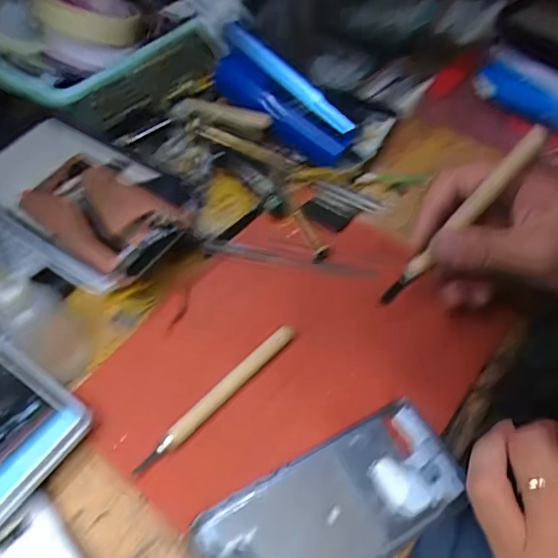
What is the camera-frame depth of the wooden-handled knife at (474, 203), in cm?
28.3
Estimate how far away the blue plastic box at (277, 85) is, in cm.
42.3
